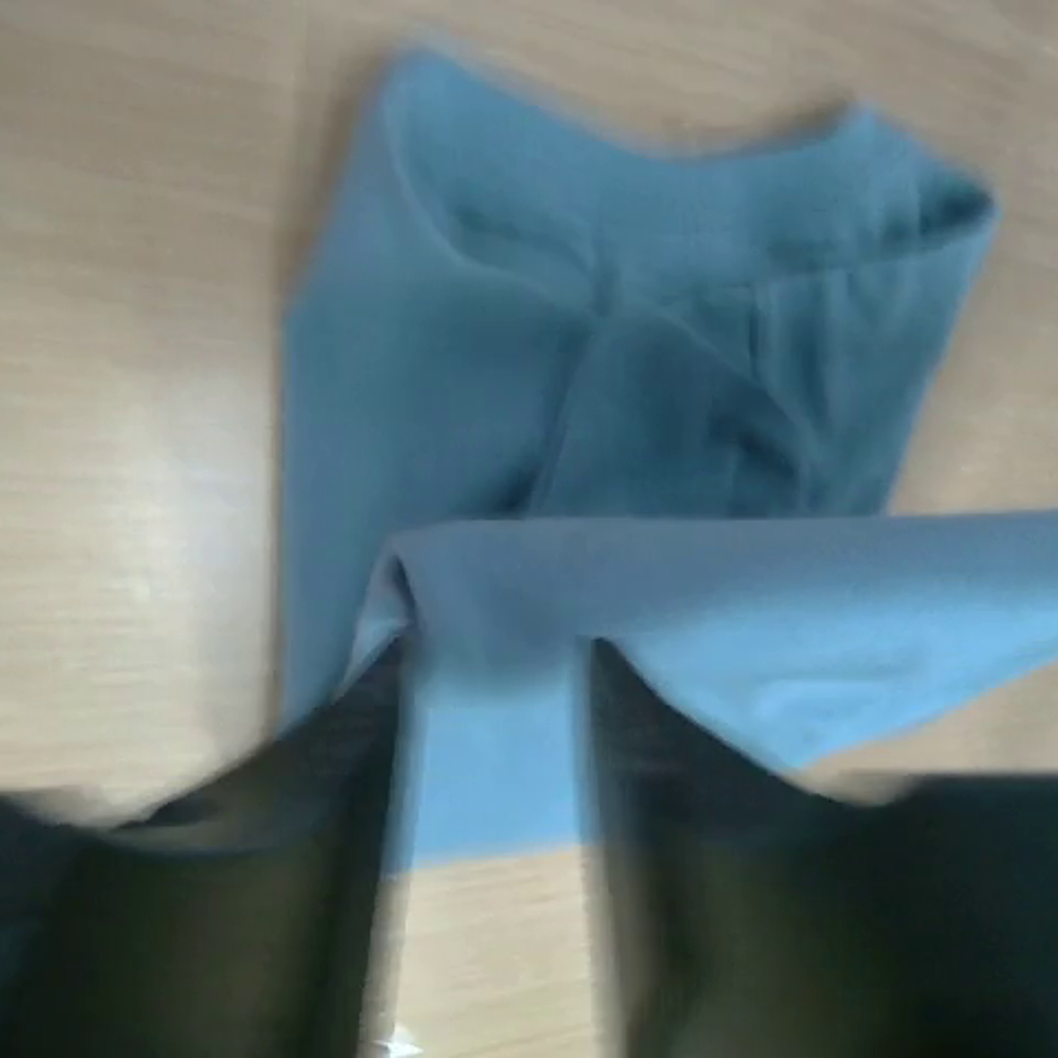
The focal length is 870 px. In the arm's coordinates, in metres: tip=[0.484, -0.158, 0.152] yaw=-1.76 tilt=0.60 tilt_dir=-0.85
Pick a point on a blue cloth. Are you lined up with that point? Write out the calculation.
Blue cloth: pixel (655, 364)
Going straight down, the gripper lands at: (336, 429)
Gap right in the image ≈ 0.106 m
Gap up in the image ≈ 0.011 m
Image right, in the arm's axes = (cos(yaw), sin(yaw)) = (cos(-1.76), sin(-1.76)) = (-0.188, -0.982)
Image up, in the arm's axes = (-sin(yaw), cos(yaw)) = (0.982, -0.188)
Move = gap right · image right + gap up · image up = 0.106 · (-0.188, -0.982) + 0.011 · (0.982, -0.188) = (-0.009, -0.106) m
Target = tip + move = (0.484, -0.158) + (-0.009, -0.106) = (0.475, -0.264) m
Length of the move = √((-0.009)² + (-0.106)²) = 0.106 m
Lined up (within 0.02 m)? 0.106 ≥ 0.02, so no
